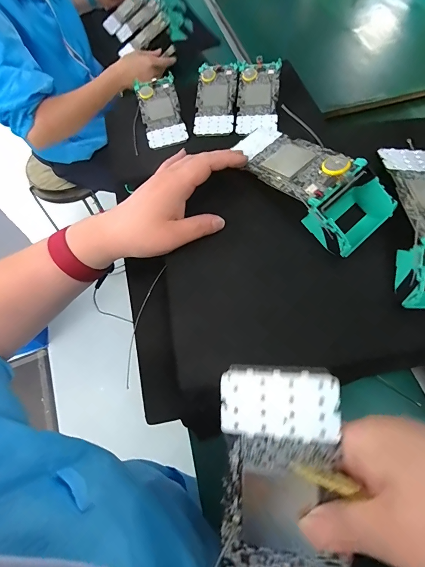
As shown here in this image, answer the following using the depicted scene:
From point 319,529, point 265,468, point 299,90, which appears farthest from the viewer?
point 299,90

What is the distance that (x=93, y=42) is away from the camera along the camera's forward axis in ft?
2.745

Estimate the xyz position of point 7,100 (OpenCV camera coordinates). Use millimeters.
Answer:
(-391, -351, 606)

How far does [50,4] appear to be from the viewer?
0.742 m

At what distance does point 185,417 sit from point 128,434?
3.329 feet

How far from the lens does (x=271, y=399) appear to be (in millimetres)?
183

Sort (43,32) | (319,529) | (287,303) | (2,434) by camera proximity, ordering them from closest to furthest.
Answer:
(319,529) → (2,434) → (287,303) → (43,32)

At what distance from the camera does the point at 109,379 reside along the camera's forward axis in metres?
1.266

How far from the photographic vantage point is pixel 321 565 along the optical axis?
16.7cm

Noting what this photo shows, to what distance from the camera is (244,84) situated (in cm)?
53.7

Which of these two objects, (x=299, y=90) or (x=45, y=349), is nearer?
(x=299, y=90)

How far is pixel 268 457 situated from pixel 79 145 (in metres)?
0.949

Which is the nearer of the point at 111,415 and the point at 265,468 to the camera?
the point at 265,468

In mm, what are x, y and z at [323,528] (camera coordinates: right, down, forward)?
(55, 122, 158)

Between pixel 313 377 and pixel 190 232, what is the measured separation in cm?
17.8

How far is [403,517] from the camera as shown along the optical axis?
12.6 cm

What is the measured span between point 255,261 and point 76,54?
0.881m

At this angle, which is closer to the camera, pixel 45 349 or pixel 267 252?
pixel 267 252

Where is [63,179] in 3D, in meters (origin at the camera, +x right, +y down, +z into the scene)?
(-0.492, -0.344, 1.044)

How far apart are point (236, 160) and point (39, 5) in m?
0.760

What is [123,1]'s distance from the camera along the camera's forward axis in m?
0.828

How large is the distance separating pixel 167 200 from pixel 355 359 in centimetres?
22.5

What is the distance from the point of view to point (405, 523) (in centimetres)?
12.5
